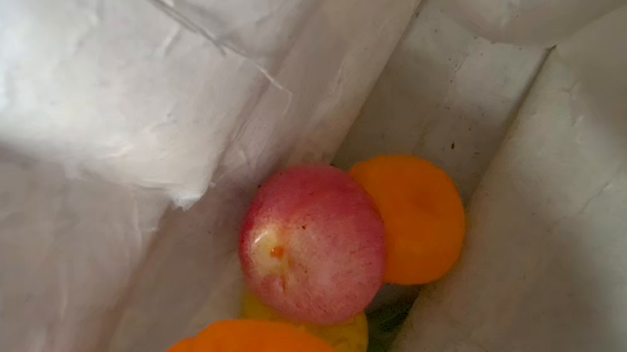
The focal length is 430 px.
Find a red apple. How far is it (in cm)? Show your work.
Position in the image: (312, 241)
Edge pixels: (240, 245), (384, 245)
Size in the image = 384 − 240 = 144 px
Actual size ≈ 5.7 cm
Distance = focal length × actual size / size in the image = 430 × 5.7 / 144 = 17.0 cm
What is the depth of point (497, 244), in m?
0.198
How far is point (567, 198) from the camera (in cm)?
18.1
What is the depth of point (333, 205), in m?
0.165
